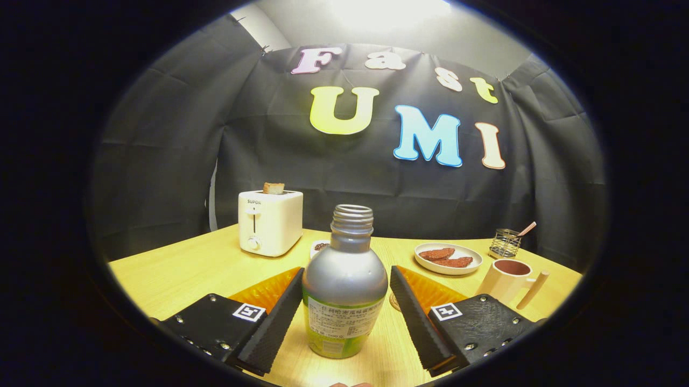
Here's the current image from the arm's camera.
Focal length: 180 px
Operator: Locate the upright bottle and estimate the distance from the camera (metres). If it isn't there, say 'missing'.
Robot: (344, 290), 0.096 meters
